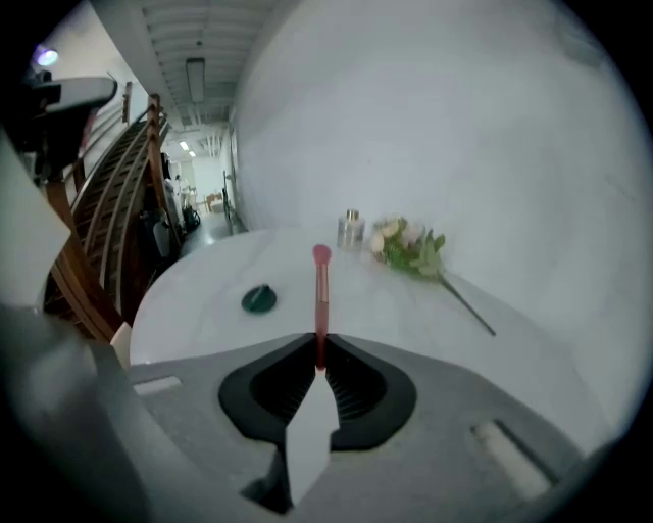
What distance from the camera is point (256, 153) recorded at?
1215mm

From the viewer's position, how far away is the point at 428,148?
0.823 feet

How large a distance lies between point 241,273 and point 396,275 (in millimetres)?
316

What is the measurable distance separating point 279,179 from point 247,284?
88.1 centimetres

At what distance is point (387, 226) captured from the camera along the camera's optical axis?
0.902 ft

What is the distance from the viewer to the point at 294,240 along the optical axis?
0.42 metres

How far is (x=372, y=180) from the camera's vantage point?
15.62 inches

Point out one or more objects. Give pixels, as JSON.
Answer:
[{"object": "pink brush", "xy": [320, 297]}]

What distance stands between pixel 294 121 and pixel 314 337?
0.91 meters

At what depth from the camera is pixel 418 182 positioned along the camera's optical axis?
0.30 m

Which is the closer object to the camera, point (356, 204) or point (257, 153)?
point (356, 204)

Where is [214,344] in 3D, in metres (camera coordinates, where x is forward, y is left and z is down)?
(0.165, 0.142, 0.118)

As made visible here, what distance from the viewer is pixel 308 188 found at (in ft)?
2.22

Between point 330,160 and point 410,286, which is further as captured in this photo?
point 330,160

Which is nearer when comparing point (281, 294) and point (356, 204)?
point (281, 294)

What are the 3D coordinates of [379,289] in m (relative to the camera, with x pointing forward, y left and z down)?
(0.255, -0.103, 0.056)

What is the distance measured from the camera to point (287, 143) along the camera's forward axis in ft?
2.38

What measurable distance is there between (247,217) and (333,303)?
2555mm
